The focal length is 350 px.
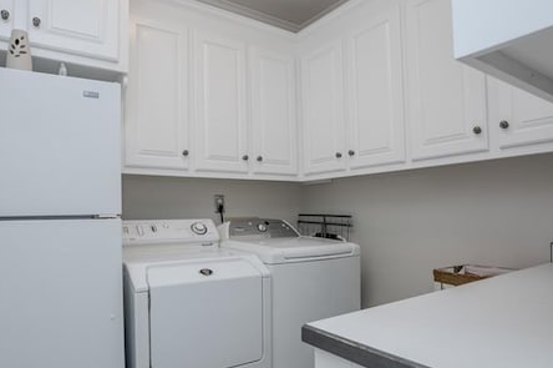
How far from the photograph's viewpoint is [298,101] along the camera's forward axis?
2.51m

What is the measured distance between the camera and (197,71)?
2.09 meters

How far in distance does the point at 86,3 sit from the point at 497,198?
2.21 m

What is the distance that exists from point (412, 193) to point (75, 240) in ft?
6.28

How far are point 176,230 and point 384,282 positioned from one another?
4.62 ft

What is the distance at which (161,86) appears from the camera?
1958 millimetres

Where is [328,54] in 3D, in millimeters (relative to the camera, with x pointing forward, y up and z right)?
(2324, 797, 307)

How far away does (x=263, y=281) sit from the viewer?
69.8 inches

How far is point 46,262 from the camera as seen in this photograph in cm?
125

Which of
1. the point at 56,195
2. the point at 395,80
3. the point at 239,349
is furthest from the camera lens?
the point at 395,80

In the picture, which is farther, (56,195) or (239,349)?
(239,349)

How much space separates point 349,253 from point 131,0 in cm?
186

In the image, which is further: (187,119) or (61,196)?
(187,119)

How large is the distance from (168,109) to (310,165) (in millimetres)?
976

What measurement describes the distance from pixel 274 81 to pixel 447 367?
2115mm

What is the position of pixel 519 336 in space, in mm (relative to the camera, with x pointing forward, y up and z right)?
(704, -293, 461)

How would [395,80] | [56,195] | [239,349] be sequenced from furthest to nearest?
[395,80]
[239,349]
[56,195]

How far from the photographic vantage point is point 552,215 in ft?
5.82

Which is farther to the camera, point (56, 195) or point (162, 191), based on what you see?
point (162, 191)

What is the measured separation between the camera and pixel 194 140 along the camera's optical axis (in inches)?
80.6

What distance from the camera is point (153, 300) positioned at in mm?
1439

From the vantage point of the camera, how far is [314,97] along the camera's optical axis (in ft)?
7.88

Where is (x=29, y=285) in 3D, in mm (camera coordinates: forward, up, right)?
(1206, -377, -928)
